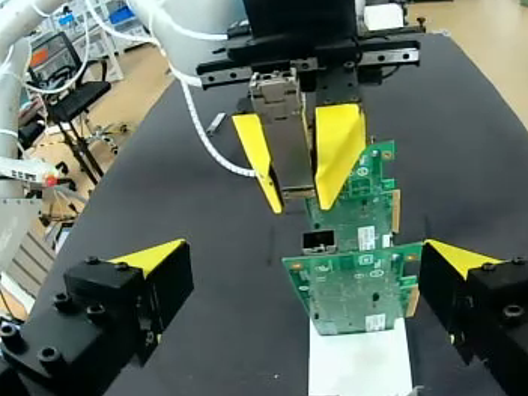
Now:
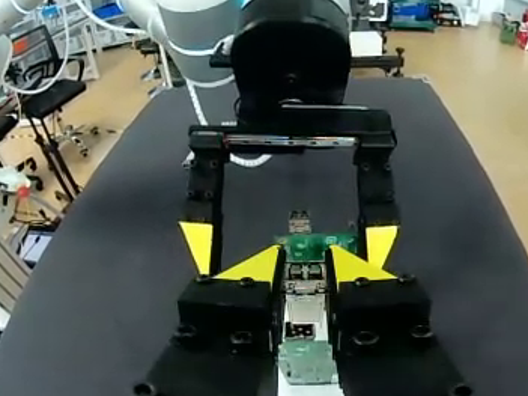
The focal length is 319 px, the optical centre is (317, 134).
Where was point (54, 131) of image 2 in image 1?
[84, 134]
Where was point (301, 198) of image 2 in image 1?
hidden
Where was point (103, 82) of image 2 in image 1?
[127, 82]
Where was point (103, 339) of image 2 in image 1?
hidden
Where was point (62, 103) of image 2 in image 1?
[88, 103]
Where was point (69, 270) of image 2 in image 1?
[96, 244]
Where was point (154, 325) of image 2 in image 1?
hidden
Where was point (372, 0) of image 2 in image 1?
out of view
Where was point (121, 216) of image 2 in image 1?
[148, 186]
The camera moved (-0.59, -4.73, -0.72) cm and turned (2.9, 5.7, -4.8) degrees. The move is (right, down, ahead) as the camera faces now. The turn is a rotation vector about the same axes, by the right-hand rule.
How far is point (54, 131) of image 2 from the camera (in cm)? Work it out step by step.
Match in image 1: (84, 134)
Lens distortion: too large to triangulate
Estimated depth ≈ 189.1 cm
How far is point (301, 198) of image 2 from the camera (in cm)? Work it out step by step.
Match in image 1: hidden, so can't triangulate
Estimated depth ≈ 43.3 cm
